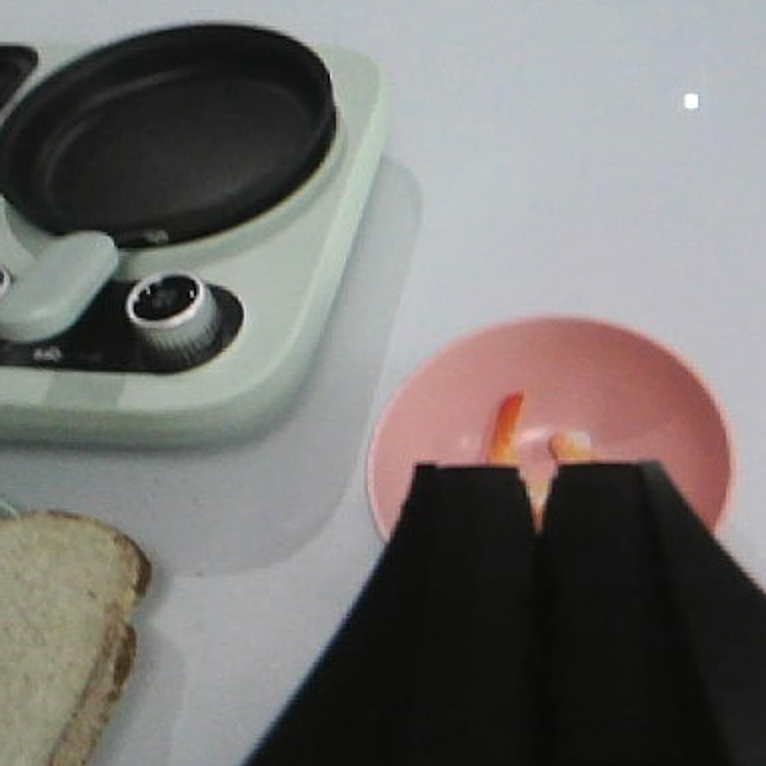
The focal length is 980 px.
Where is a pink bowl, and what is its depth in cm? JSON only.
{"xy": [595, 379], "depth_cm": 41.6}
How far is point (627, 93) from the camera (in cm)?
61.3
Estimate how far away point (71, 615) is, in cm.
35.7
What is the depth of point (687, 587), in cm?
8.8
